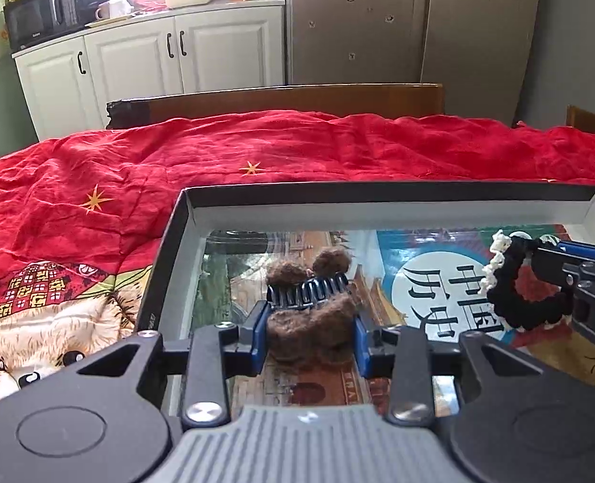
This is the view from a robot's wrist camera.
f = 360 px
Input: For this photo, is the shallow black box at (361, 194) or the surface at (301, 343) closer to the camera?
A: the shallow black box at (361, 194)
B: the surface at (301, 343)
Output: B
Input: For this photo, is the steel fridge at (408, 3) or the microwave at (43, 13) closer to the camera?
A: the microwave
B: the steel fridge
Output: B
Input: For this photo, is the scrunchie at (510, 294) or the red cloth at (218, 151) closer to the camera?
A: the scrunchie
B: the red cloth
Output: A
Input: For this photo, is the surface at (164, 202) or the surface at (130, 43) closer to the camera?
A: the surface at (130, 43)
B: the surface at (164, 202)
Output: B
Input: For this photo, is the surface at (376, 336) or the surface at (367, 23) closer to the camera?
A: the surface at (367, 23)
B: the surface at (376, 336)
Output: B
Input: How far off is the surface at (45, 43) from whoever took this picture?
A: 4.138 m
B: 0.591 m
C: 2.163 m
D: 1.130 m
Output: D
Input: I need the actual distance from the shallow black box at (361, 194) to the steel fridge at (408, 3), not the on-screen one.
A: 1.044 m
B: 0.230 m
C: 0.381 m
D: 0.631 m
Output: A
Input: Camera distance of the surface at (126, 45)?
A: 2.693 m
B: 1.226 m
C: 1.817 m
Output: B
